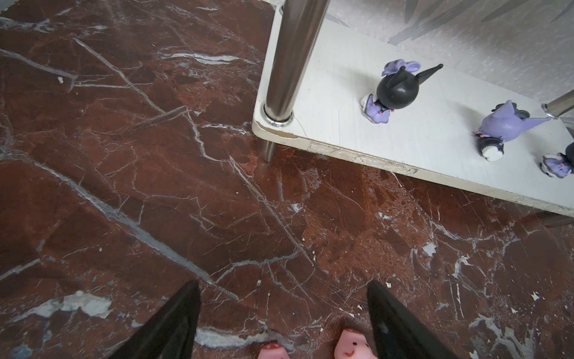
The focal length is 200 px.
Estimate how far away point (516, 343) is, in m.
0.224
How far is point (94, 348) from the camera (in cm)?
14.0
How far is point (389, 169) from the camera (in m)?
0.208
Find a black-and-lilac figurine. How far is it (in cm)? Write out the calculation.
Position in the image: (397, 89)
Endpoints: (382, 72), (414, 99)
Apparent size = √((414 − 382)² + (99 − 72)²) = 42 px
True size ≈ 3.7 cm
Depth = focal length × true size ÷ apparent size = 200 × 3.7 ÷ 42 = 17.6 cm
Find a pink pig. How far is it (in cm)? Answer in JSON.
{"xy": [351, 348], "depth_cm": 16.0}
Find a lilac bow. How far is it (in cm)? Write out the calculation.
Position in the image: (393, 66)
Endpoints: (384, 68), (419, 63)
Apparent size = √((419 − 384)² + (68 − 63)²) = 35 px
True size ≈ 3.2 cm
Depth = focal length × true size ÷ apparent size = 200 × 3.2 ÷ 35 = 18.3 cm
